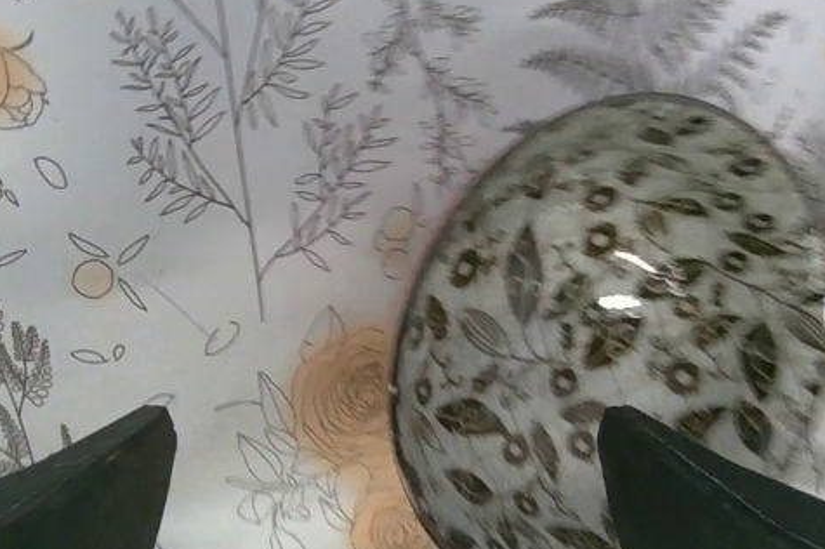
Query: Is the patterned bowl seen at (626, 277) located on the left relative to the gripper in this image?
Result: No
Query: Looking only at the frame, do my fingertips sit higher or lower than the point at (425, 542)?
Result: Higher
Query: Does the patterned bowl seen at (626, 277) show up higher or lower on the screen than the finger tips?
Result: Higher
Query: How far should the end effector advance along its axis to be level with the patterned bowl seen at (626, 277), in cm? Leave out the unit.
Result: 6.2
